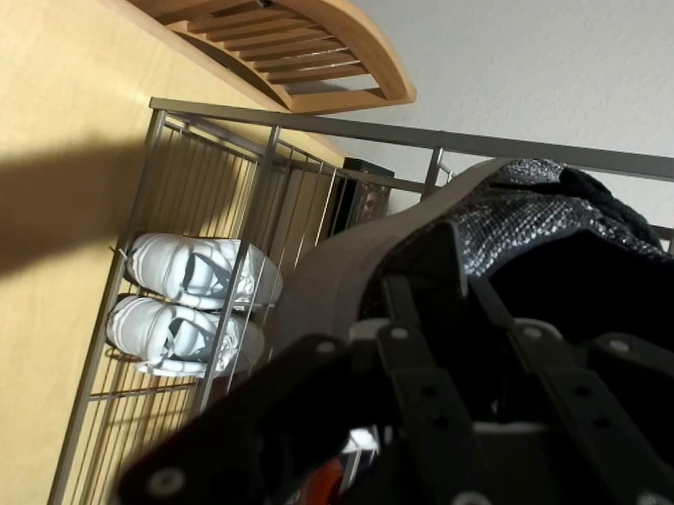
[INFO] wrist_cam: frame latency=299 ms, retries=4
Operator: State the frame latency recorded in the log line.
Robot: 299 ms
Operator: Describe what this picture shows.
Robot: A dark gripper holds a pale shoe with a shiny, scaly-textured upper near a metal wire rack with white sneakers on it, beside a plain wall and a slatted wooden object.
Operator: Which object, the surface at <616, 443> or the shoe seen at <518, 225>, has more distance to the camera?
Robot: the shoe seen at <518, 225>
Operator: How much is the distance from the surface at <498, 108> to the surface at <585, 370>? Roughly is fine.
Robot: 113cm
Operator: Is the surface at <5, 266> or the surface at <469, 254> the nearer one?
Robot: the surface at <469, 254>
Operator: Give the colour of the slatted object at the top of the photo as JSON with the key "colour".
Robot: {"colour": "light brown"}
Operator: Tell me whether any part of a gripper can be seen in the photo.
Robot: Yes, it can.
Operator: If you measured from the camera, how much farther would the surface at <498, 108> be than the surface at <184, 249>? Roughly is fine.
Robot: 46cm
